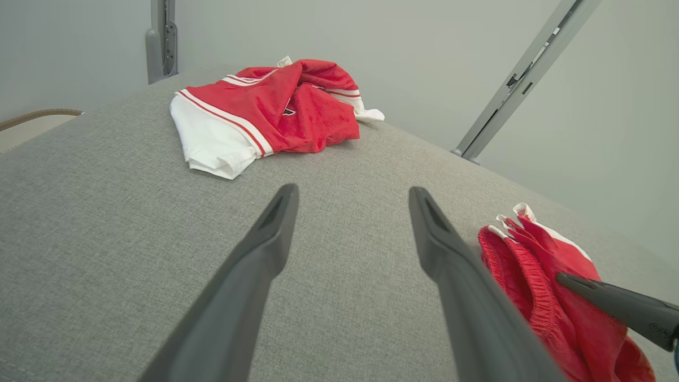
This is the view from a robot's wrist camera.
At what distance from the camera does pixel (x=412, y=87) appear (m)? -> 0.786 meters
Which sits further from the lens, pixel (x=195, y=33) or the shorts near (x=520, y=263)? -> Pixel (x=195, y=33)
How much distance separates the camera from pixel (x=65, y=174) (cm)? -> 23.0 centimeters
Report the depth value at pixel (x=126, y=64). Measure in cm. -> 68.6 centimeters
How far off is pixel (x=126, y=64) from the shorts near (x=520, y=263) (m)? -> 0.926 meters
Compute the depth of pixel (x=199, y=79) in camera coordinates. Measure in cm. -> 41.6 centimeters
